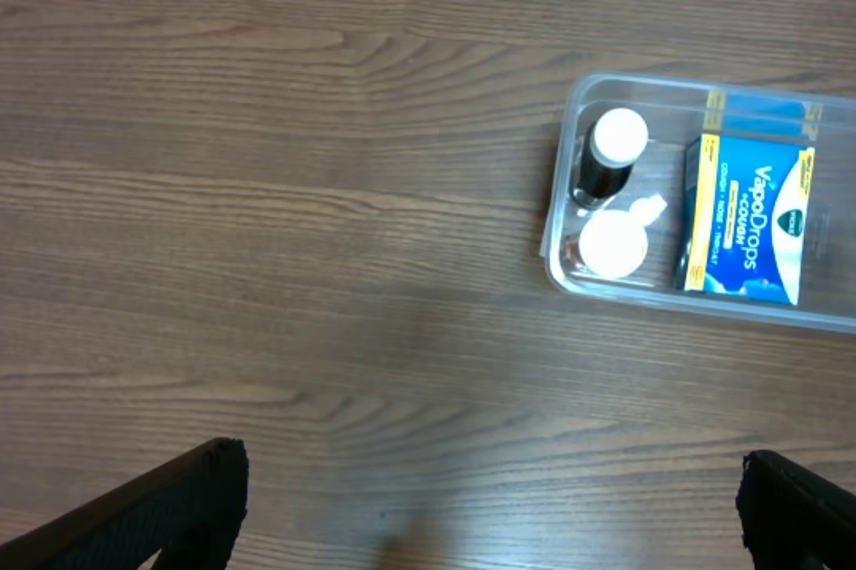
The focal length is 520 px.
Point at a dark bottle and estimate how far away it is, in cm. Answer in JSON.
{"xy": [619, 133], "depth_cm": 28.4}
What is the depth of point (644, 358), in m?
0.403
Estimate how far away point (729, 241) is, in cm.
36.0
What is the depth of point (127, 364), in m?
0.409
